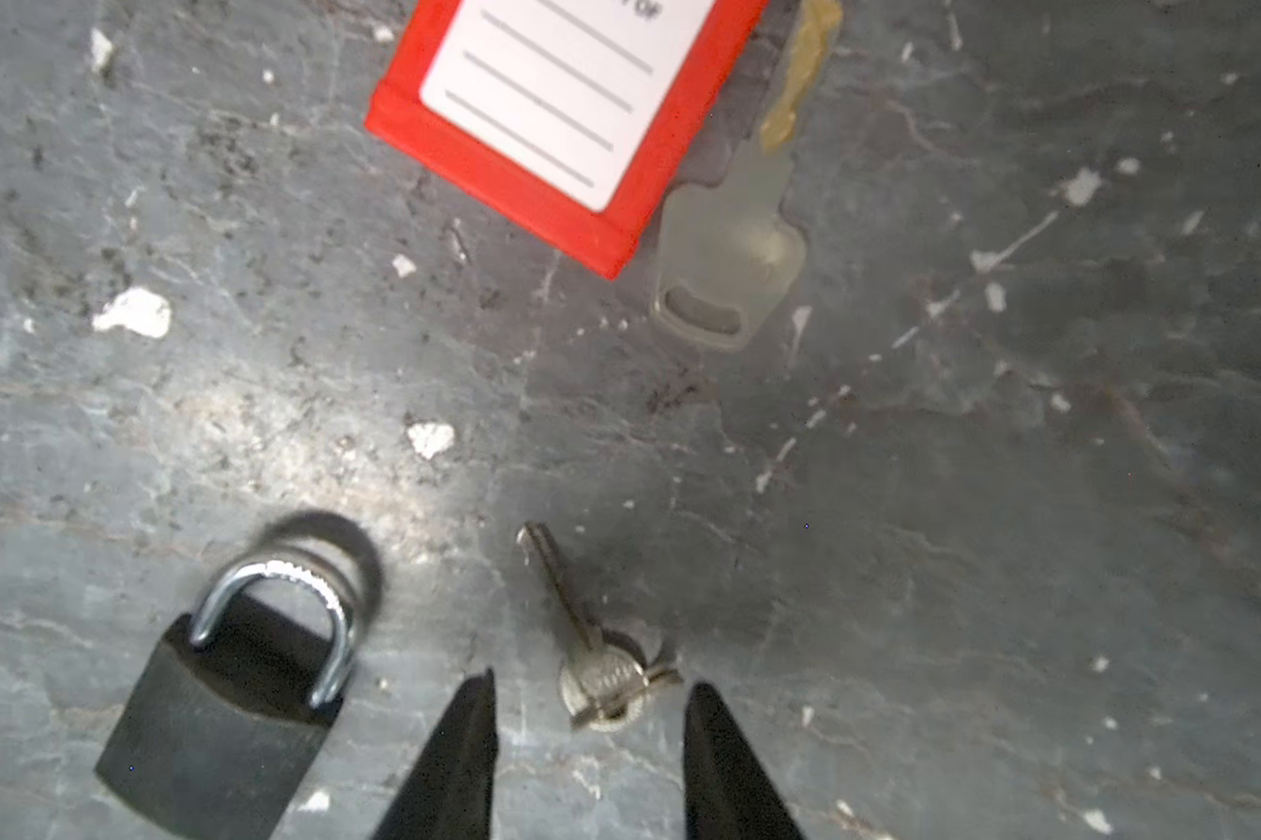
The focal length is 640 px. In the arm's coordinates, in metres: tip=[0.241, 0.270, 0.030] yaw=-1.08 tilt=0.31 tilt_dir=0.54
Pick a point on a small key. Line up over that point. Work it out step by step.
Small key: at (601, 670)
Spot straight below the gripper: (583, 624)
Error right in the image ≈ 0.003 m
Error up in the image ≈ -0.009 m
Image right, in the arm's axes = (cos(yaw), sin(yaw)) = (cos(-1.08), sin(-1.08)) = (0.471, -0.882)
Image up, in the arm's axes = (-sin(yaw), cos(yaw)) = (0.882, 0.471)
Move = error right * image right + error up * image up = 0.003 * (0.471, -0.882) + (-0.009) * (0.882, 0.471) = (-0.007, -0.007) m
New position = tip + move = (0.241, 0.270) + (-0.007, -0.007) = (0.234, 0.263) m
Length of the move = sqrt((-0.007)^2 + (-0.007)^2) = 0.010 m
Lined up before the move (within 0.02 m)? 0.010 < 0.02, so yes
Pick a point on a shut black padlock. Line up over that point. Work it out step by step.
Shut black padlock: at (222, 733)
Spot straight below the gripper: (583, 624)
Error right in the image ≈ -0.059 m
Error up in the image ≈ -0.011 m
Image right, in the arm's axes = (cos(yaw), sin(yaw)) = (cos(-1.08), sin(-1.08)) = (0.471, -0.882)
Image up, in the arm's axes = (-sin(yaw), cos(yaw)) = (0.882, 0.471)
Move = error right * image right + error up * image up = -0.059 * (0.471, -0.882) + (-0.011) * (0.882, 0.471) = (-0.037, 0.047) m
New position = tip + move = (0.241, 0.270) + (-0.037, 0.047) = (0.204, 0.317) m
Length of the move = sqrt((-0.037)^2 + 0.047^2) = 0.060 m
Lined up before the move (within 0.02 m)? 0.060 >= 0.02, so no
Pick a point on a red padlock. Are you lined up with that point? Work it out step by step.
Red padlock: at (584, 44)
Spot straight below the gripper: (583, 624)
Error right in the image ≈ 0.000 m
Error up in the image ≈ 0.087 m
Image right, in the arm's axes = (cos(yaw), sin(yaw)) = (cos(-1.08), sin(-1.08)) = (0.471, -0.882)
Image up, in the arm's axes = (-sin(yaw), cos(yaw)) = (0.882, 0.471)
Move = error right * image right + error up * image up = 0.000 * (0.471, -0.882) + 0.087 * (0.882, 0.471) = (0.077, 0.041) m
New position = tip + move = (0.241, 0.270) + (0.077, 0.041) = (0.318, 0.311) m
Length of the move = sqrt(0.077^2 + 0.041^2) = 0.087 m
Lined up (within 0.02 m)? 0.087 >= 0.02, so no
